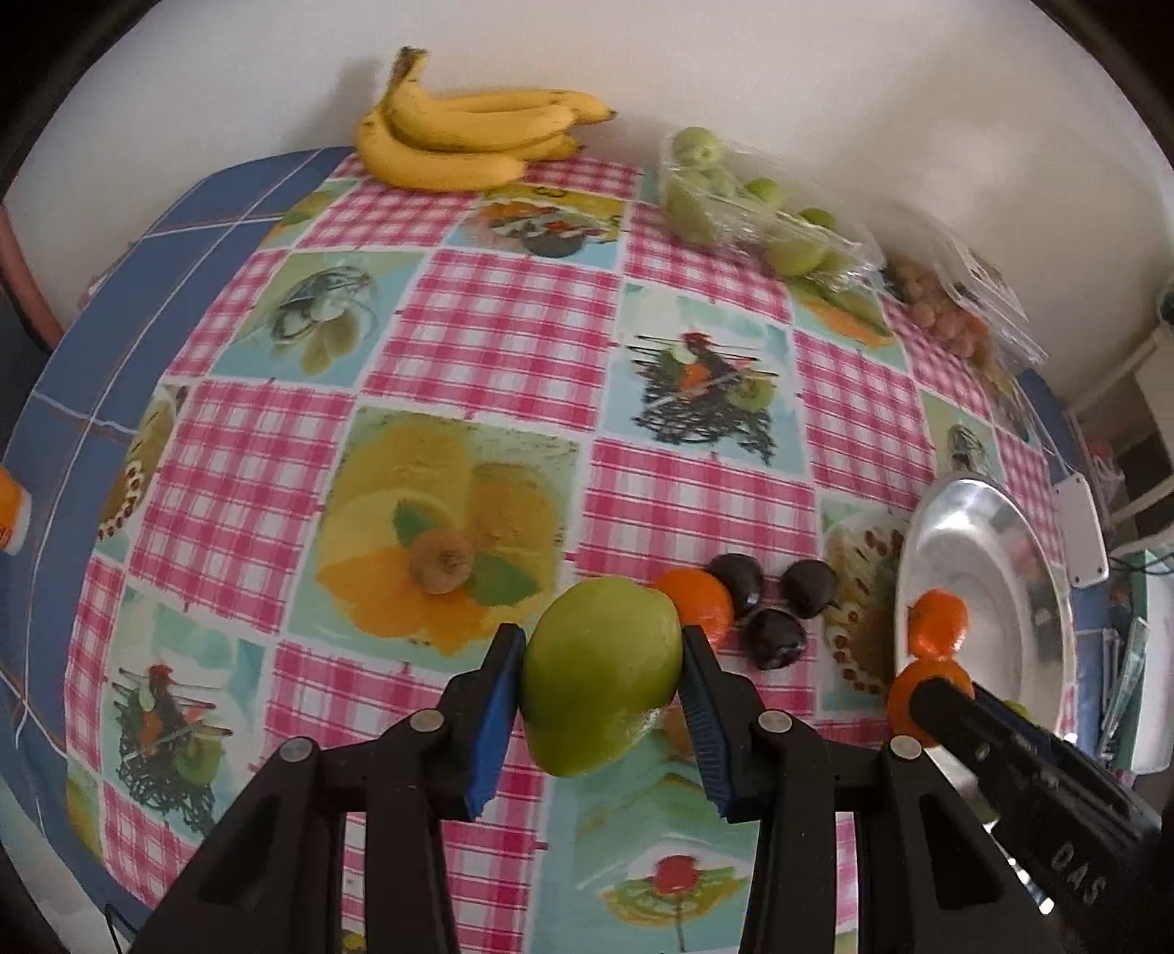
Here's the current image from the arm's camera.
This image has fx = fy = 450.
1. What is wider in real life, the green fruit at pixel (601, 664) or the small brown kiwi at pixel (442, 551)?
the green fruit
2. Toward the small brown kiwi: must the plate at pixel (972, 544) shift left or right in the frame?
left
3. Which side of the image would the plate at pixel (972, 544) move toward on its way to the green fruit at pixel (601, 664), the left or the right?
left
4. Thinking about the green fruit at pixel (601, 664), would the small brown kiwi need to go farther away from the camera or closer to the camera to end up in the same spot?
closer
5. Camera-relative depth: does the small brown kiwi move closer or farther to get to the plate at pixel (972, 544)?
farther
